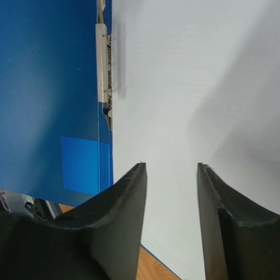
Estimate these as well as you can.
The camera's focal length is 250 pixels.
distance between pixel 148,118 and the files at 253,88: 104 mm
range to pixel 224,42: 159 mm
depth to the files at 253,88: 148 mm
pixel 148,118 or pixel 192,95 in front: pixel 192,95
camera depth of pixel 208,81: 173 mm
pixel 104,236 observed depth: 64 mm
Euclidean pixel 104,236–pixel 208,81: 140 mm
